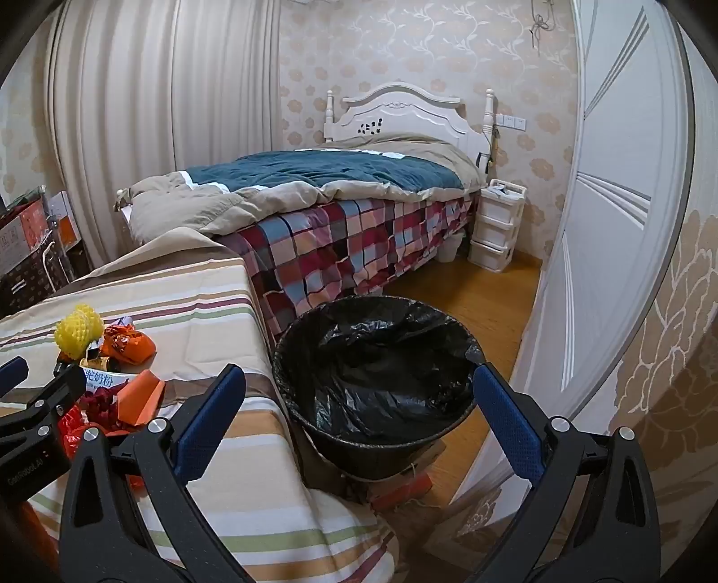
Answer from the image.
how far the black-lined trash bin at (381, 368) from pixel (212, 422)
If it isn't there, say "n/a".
15.1 in
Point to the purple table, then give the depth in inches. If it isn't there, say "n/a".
n/a
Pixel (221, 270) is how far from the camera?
14.7 in
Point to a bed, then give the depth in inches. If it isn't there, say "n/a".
(323, 189), 27.8 in
